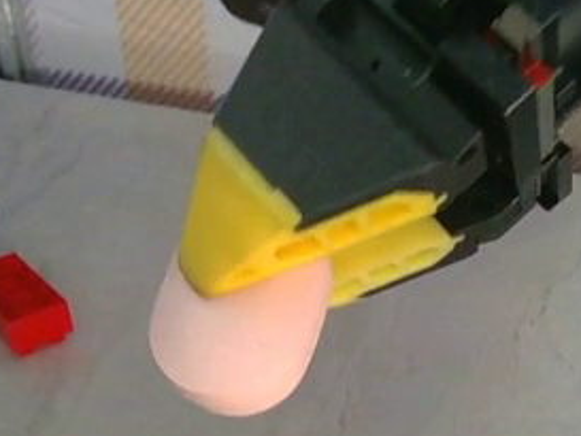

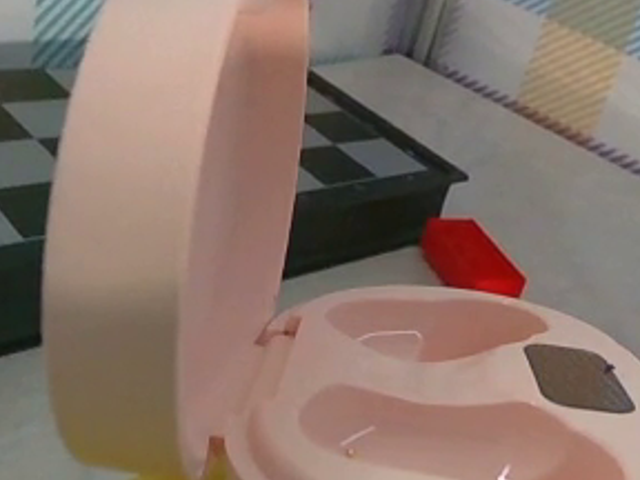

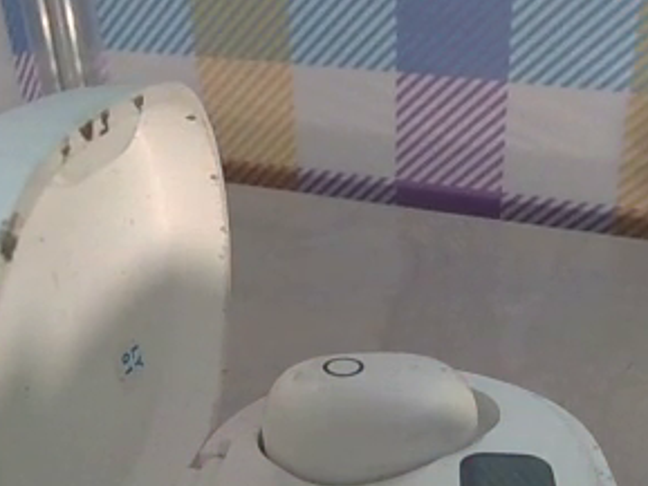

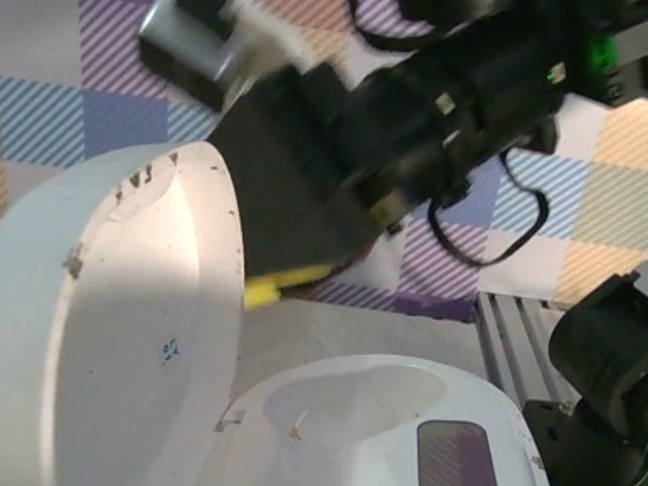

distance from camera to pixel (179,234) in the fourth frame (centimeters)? 8.3 centimeters
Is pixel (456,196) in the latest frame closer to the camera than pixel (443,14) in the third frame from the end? yes
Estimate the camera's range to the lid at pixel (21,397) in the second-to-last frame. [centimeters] 6.3 centimeters
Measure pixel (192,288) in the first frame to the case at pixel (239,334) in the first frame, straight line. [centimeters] 1.8 centimeters
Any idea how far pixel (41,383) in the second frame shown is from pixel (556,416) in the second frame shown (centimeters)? 32.1 centimeters
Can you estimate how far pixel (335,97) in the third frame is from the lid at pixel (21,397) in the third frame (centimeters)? 66.4 centimeters
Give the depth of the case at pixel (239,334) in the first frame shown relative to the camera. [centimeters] 20.5 centimeters
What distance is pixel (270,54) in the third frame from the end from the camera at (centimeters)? 9.1 centimeters
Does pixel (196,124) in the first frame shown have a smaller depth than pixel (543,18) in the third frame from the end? yes
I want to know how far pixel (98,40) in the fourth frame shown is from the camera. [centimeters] 67.9 centimeters
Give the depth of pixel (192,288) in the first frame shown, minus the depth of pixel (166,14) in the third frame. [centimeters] -53.1 centimeters
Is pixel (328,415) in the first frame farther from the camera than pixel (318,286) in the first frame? yes
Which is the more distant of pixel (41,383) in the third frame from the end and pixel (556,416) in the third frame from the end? pixel (41,383) in the third frame from the end
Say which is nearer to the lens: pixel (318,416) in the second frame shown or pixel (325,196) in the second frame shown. pixel (318,416) in the second frame shown
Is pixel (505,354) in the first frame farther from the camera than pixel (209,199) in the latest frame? yes
